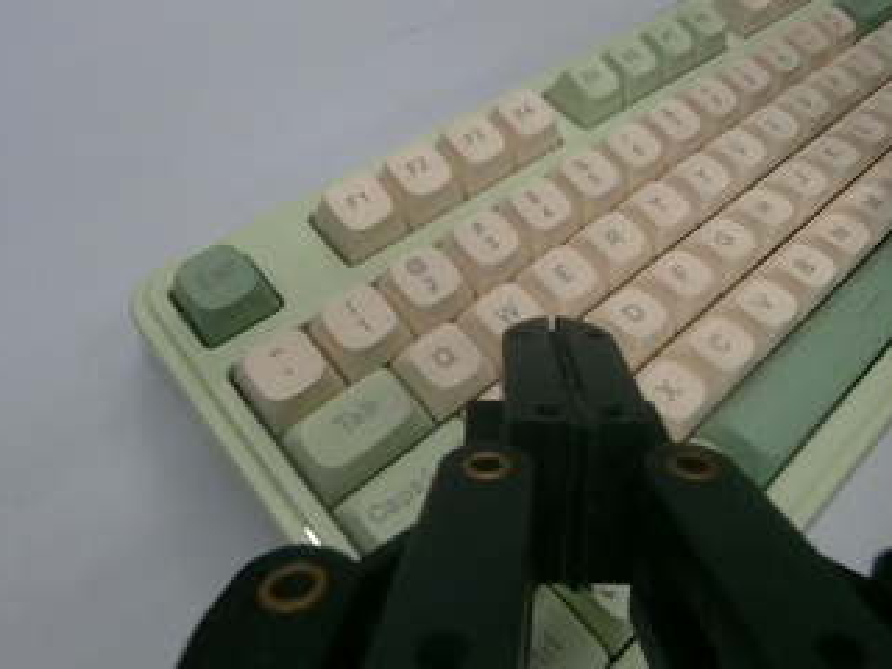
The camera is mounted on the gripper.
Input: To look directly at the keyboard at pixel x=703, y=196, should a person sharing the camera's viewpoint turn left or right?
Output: Right.
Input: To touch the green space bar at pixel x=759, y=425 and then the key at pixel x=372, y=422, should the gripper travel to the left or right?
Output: Left.
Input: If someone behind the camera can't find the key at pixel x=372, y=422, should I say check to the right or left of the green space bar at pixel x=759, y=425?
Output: Left.
